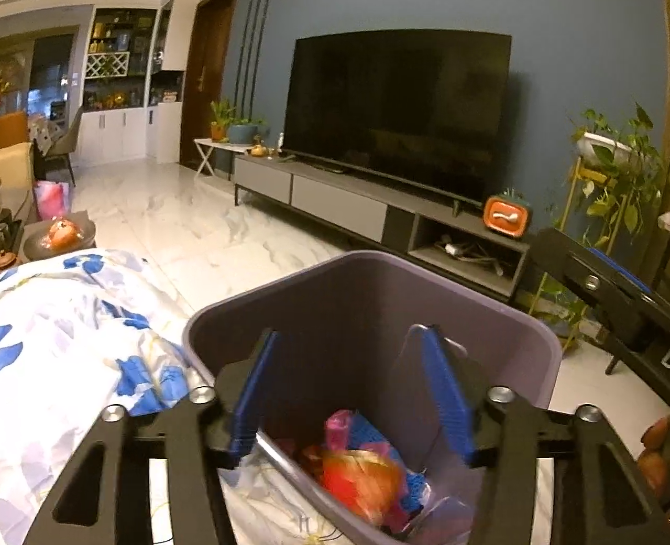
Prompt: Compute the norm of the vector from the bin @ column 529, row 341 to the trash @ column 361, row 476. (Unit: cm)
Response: 19.2cm

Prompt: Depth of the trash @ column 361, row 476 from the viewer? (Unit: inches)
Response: 9.6in

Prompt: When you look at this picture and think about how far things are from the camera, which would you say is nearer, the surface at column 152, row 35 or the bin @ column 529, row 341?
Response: the bin @ column 529, row 341

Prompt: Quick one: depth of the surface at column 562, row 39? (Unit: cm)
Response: 89.8cm

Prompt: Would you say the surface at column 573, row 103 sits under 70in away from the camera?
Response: yep

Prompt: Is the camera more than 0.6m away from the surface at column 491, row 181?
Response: yep

